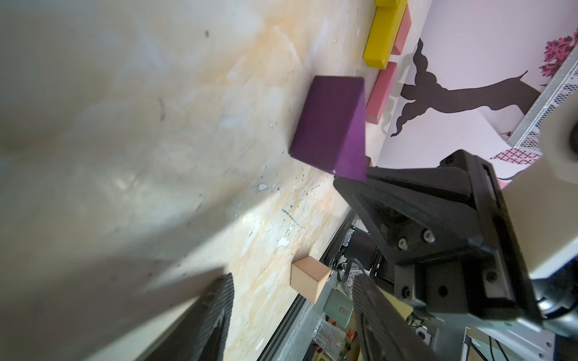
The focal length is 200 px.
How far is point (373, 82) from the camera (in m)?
0.23
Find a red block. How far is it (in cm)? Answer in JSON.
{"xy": [386, 78], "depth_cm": 23.0}
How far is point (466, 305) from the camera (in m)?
0.11
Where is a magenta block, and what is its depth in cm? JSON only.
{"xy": [328, 144], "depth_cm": 9.4}
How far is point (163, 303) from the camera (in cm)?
7.0
